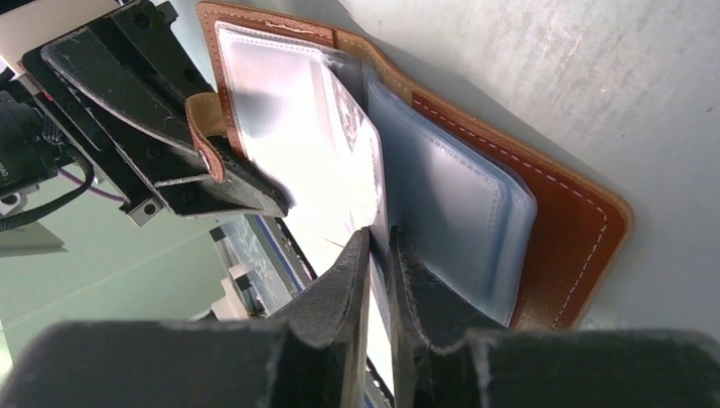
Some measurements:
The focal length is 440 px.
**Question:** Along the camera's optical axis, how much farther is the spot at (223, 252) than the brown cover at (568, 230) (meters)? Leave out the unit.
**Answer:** 0.852

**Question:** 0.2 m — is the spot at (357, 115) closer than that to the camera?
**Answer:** Yes

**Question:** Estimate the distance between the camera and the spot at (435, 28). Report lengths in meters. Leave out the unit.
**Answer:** 0.102

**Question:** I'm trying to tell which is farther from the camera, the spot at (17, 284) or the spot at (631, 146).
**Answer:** spot at (17, 284)

